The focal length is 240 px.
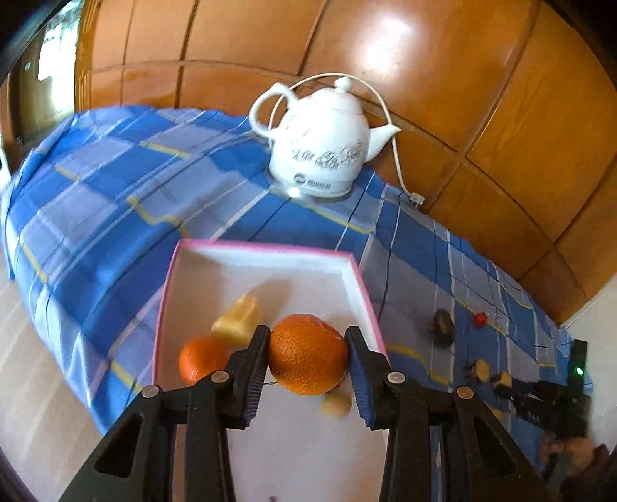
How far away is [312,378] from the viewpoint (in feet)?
0.304

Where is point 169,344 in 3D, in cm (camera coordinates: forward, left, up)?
(16.5, 11.3, -6.2)

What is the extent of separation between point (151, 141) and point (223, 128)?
0.178m

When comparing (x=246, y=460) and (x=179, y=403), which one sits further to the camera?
(x=246, y=460)

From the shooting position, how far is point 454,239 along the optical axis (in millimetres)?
452

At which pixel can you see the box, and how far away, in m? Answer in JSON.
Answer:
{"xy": [358, 285], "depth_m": 0.241}

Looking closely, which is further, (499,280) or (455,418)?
(499,280)

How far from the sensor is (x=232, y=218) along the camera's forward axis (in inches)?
11.34

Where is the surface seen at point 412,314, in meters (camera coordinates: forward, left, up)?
(0.266, -0.129, -0.055)

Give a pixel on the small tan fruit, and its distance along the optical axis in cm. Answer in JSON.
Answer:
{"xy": [336, 404], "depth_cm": 16.2}

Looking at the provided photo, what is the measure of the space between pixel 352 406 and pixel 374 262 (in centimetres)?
17.7

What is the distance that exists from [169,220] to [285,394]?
217 millimetres

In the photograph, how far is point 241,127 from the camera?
0.488 metres

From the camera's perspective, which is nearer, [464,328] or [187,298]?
[187,298]

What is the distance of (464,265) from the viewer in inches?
15.86

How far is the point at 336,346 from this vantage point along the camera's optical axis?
0.101 m

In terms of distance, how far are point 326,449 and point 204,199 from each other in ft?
1.014

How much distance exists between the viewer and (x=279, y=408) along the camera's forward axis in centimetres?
16.7

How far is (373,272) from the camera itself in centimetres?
28.1
